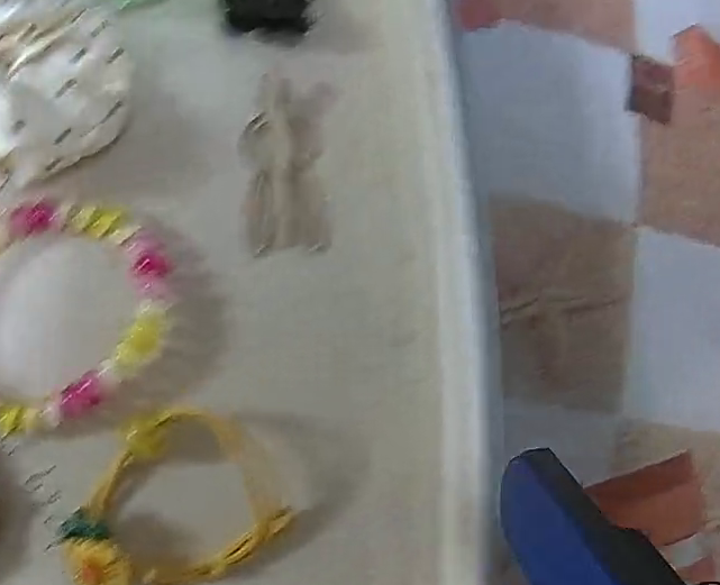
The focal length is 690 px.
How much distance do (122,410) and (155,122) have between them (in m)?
0.085

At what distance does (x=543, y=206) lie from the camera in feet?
0.703

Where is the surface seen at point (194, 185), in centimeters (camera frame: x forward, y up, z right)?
(19.4, 3.1, -4.7)

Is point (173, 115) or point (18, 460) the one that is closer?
point (18, 460)

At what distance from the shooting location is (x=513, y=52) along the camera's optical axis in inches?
8.79

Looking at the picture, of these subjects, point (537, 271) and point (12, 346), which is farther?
point (537, 271)

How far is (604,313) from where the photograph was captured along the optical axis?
0.691 feet

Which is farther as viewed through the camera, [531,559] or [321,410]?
[321,410]

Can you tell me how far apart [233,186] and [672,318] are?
14.7 centimetres

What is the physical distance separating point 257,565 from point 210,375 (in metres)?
0.055

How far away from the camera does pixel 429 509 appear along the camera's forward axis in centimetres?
18.9

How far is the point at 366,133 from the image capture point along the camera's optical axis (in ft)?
0.677

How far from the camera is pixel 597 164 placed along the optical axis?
0.721ft

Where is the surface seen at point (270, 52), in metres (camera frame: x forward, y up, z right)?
(0.206, 0.075, -0.026)

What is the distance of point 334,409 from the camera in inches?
7.47

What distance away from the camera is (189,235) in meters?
0.192

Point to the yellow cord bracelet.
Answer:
(183, 518)

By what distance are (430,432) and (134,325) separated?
0.287ft
